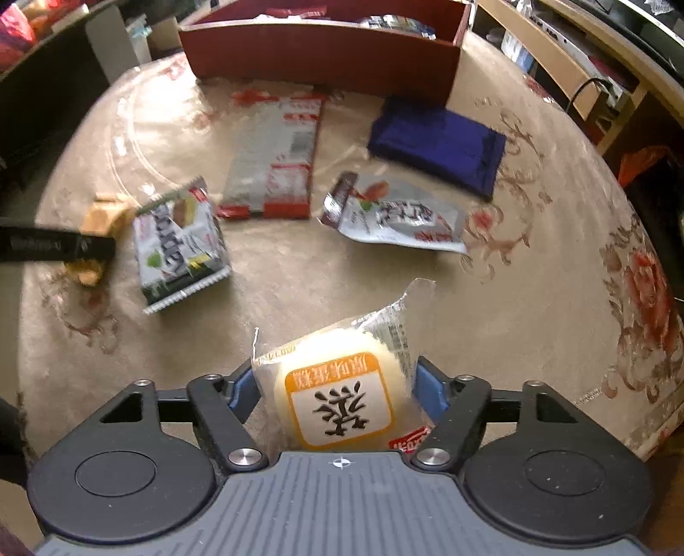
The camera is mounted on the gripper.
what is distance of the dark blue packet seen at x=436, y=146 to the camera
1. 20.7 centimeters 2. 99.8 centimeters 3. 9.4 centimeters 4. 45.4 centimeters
1
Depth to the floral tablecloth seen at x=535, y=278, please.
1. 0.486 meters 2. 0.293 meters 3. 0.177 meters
3
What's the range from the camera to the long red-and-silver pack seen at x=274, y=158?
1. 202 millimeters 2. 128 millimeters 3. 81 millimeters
1
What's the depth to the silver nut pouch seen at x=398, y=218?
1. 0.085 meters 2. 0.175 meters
2
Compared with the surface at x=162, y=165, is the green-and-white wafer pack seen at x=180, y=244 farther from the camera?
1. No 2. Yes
1
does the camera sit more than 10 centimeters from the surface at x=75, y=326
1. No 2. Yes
2
